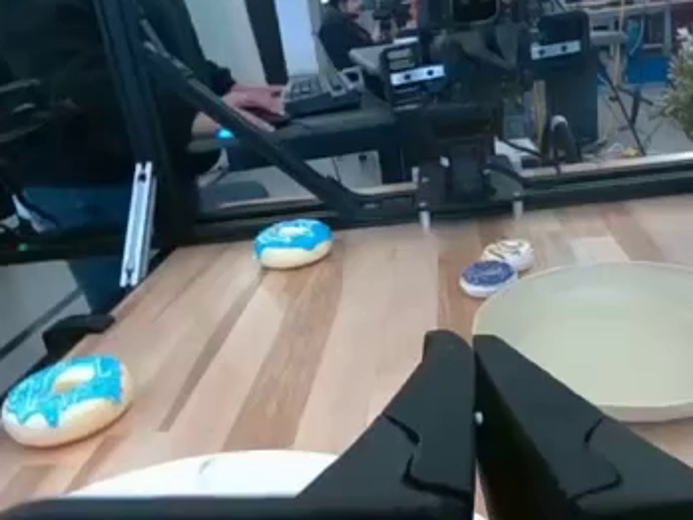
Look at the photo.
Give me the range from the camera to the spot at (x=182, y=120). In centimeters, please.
80.7 centimeters
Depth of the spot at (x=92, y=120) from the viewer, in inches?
33.4 inches
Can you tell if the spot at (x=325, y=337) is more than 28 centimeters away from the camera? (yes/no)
yes
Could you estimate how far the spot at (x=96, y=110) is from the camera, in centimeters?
84.4 centimeters
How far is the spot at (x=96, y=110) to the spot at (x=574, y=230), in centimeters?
60.4 centimeters
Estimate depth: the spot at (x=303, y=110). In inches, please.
47.5 inches
